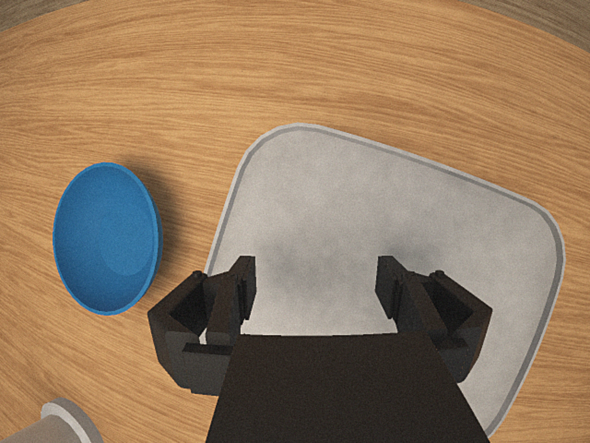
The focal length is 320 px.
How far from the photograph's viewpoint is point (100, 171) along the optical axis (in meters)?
0.210

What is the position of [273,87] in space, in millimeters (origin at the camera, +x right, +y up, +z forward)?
(-16, 100, 223)

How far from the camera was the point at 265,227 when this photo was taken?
21.5 cm

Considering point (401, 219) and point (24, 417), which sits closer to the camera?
point (401, 219)

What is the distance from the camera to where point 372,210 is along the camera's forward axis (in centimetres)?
20.5

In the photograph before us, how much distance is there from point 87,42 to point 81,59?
0.071 feet

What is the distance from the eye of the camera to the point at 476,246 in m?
0.192

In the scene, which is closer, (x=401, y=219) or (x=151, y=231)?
(x=401, y=219)

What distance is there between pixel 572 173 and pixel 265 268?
25.1cm

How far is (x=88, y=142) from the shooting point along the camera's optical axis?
0.818 feet

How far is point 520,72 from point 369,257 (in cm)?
19.5

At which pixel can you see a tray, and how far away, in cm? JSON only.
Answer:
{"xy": [404, 210], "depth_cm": 20.1}

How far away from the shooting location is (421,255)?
0.198 metres

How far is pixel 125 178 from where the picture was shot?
0.215 meters

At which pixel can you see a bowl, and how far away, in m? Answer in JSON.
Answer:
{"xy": [107, 238], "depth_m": 0.236}

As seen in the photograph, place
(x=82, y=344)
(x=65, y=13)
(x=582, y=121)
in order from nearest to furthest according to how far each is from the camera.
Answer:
(x=582, y=121) → (x=82, y=344) → (x=65, y=13)

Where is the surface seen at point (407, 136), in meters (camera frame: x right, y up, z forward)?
(0.077, 0.059, 0.206)

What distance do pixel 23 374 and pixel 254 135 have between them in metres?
0.396

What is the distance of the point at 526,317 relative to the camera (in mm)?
182
